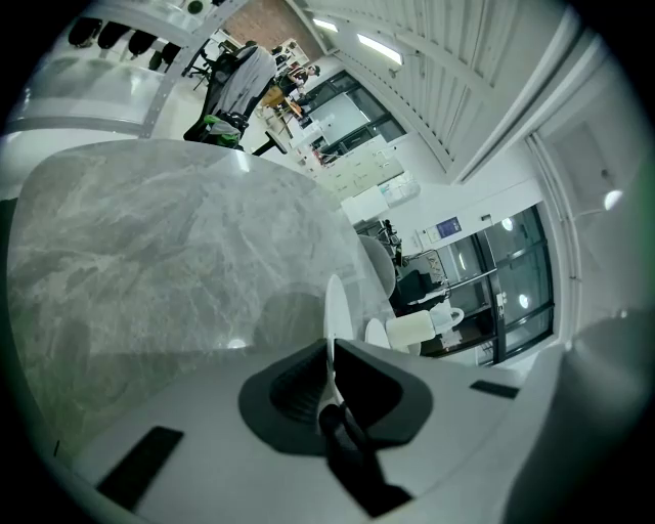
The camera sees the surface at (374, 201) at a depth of 253 cm.
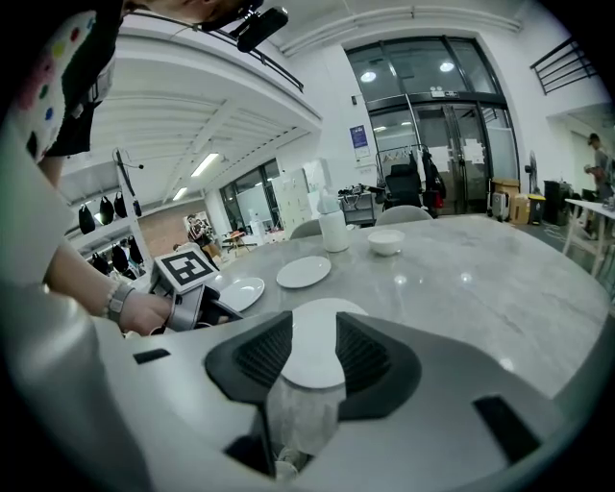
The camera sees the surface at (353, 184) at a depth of 292 cm.
